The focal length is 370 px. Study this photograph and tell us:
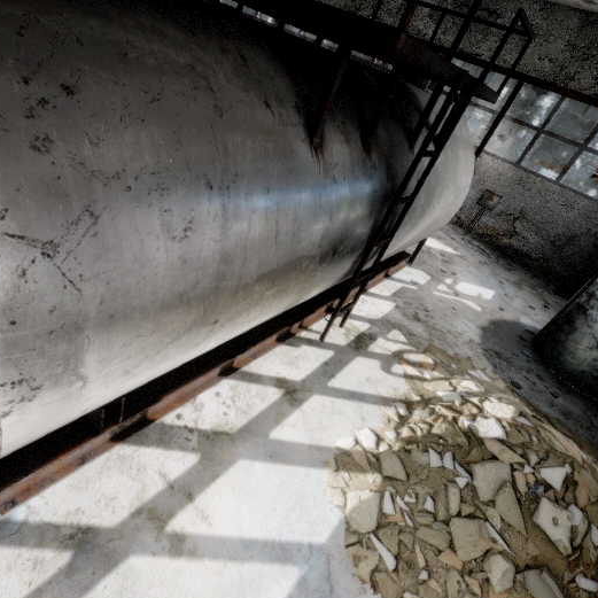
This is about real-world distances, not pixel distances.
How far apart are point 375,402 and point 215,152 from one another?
14.0 feet

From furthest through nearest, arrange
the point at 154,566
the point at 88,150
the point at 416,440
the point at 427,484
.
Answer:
1. the point at 416,440
2. the point at 427,484
3. the point at 154,566
4. the point at 88,150

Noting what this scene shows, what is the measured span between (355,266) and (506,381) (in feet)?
13.5

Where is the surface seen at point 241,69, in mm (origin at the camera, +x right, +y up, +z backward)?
(-433, 1706, -2682)

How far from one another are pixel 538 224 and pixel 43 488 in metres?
15.2

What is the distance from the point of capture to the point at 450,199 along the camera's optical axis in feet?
24.0

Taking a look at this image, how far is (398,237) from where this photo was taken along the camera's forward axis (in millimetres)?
5907

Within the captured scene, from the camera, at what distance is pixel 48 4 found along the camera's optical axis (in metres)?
1.71

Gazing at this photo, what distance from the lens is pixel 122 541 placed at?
3.04 meters

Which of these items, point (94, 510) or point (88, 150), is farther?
point (94, 510)

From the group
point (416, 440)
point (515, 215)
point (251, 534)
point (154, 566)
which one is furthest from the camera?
point (515, 215)

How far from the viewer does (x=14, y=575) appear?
2.63 meters

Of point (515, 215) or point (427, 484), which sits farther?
point (515, 215)

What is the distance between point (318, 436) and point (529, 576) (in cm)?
244

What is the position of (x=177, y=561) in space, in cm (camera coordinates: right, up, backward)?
(-104, -222, -308)

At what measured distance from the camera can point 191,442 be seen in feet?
12.9

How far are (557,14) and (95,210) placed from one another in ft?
50.0

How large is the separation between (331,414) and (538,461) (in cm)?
243

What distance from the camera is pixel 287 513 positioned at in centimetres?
374

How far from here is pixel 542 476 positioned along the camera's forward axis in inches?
173

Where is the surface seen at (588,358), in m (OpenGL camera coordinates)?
(5.58, -1.15, -7.52)

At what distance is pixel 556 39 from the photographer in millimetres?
11556

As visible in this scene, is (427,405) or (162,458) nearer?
(162,458)
